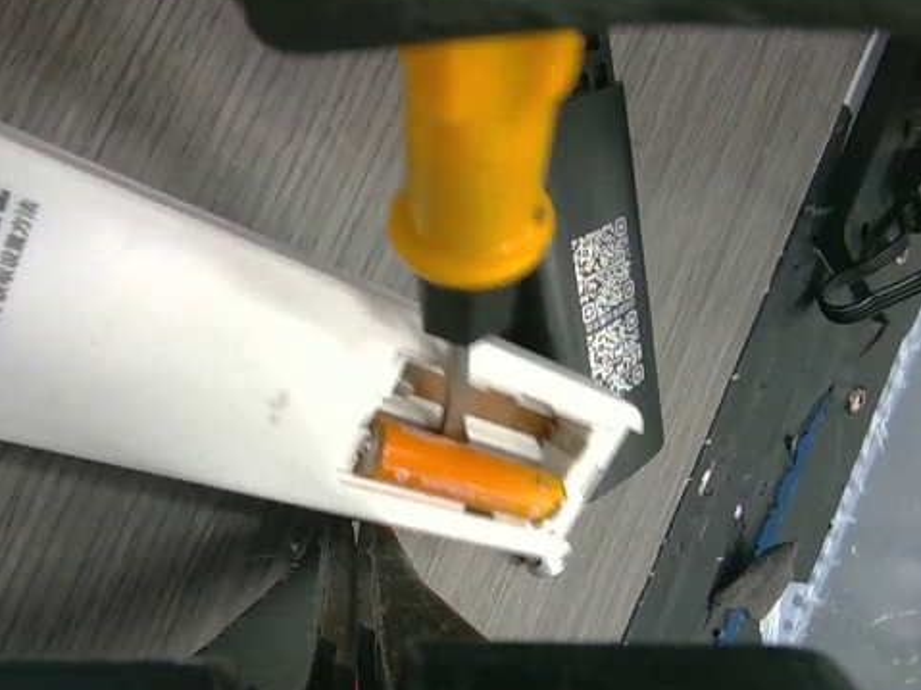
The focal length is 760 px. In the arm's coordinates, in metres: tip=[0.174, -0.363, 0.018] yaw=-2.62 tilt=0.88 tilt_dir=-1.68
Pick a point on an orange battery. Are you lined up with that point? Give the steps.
Orange battery: at (412, 458)
Spot straight below the gripper: (336, 523)
Gap right in the picture ~ -0.007 m, after correcting for the viewing angle (in raw pixels, the point is right of the landing spot)
Gap up in the picture ~ 0.021 m
Picture right, in the arm's axes = (cos(yaw), sin(yaw)) = (cos(-2.62), sin(-2.62)) = (-0.867, -0.498)
Picture up, in the arm's axes = (-sin(yaw), cos(yaw)) = (0.498, -0.867)
Move = gap right * picture right + gap up * picture up = -0.007 * (-0.867, -0.498) + 0.021 * (0.498, -0.867) = (0.017, -0.015) m
Goal = tip + move = (0.174, -0.363) + (0.017, -0.015) = (0.191, -0.378) m
Length of the move = sqrt(0.017**2 + (-0.015)**2) = 0.023 m
Lined up (within 0.02 m)? 0.023 >= 0.02, so no
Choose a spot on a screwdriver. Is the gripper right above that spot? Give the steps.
Screwdriver: at (472, 218)
Spot straight below the gripper: (336, 523)
Gap right in the picture ~ -0.025 m, after correcting for the viewing angle (in raw pixels, the point is right of the landing spot)
Gap up in the picture ~ 0.055 m
Picture right, in the arm's axes = (cos(yaw), sin(yaw)) = (cos(-2.62), sin(-2.62)) = (-0.867, -0.498)
Picture up, in the arm's axes = (-sin(yaw), cos(yaw)) = (0.498, -0.867)
Move = gap right * picture right + gap up * picture up = -0.025 * (-0.867, -0.498) + 0.055 * (0.498, -0.867) = (0.049, -0.035) m
Goal = tip + move = (0.174, -0.363) + (0.049, -0.035) = (0.223, -0.398) m
Length of the move = sqrt(0.049**2 + (-0.035)**2) = 0.060 m
Lined up (within 0.02 m)? 0.060 >= 0.02, so no
